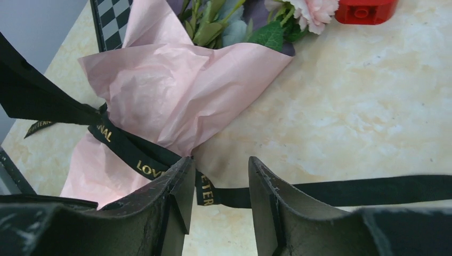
In the direction the fingers point, how far is the pink paper @ <176, 87> ahead of the jaws (millimetres)? No need to be exact. Don't use digits. One hundred twenty-one millimetres.
does the tool need to go right to center on the pink paper @ <176, 87>
Answer yes or no. No.
